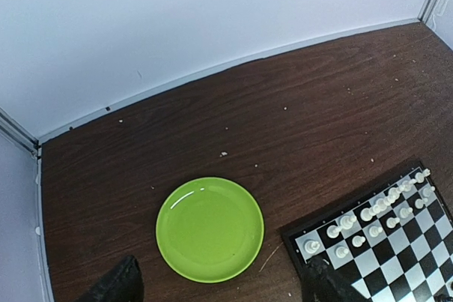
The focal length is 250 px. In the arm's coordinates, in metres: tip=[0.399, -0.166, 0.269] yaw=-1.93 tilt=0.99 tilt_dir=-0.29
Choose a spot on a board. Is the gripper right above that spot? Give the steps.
Board: pixel (402, 267)
Spot straight below the gripper: (241, 277)
Error right in the image: about 0.238 m
Error up in the image: about -0.015 m (as if seen from straight overhead; perspective puts the point's pixel above the landing spot)
Image right, in the arm's axes = (cos(yaw), sin(yaw)) = (cos(-1.93), sin(-1.93)) = (-0.352, -0.936)
Image up, in the arm's axes = (-sin(yaw), cos(yaw)) = (0.936, -0.352)
Move = error right * image right + error up * image up = 0.238 * (-0.352, -0.936) + (-0.015) * (0.936, -0.352) = (-0.098, -0.217) m
Target = tip + move = (0.399, -0.166) + (-0.098, -0.217) = (0.301, -0.383) m
Distance to move = sqrt((-0.098)^2 + (-0.217)^2) = 0.238 m
Lined up (within 0.02 m)? 0.238 >= 0.02, so no
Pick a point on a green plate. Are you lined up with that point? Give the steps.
Green plate: pixel (209, 233)
Spot straight below the gripper: (241, 277)
Error right in the image: about -0.044 m
Error up in the image: about 0.064 m
Image right, in the arm's axes = (cos(yaw), sin(yaw)) = (cos(-1.93), sin(-1.93)) = (-0.352, -0.936)
Image up, in the arm's axes = (-sin(yaw), cos(yaw)) = (0.936, -0.352)
Move = error right * image right + error up * image up = -0.044 * (-0.352, -0.936) + 0.064 * (0.936, -0.352) = (0.075, 0.019) m
Target = tip + move = (0.399, -0.166) + (0.075, 0.019) = (0.474, -0.147) m
Distance to move = sqrt(0.075^2 + 0.019^2) = 0.077 m
Lined up (within 0.02 m)? 0.077 >= 0.02, so no
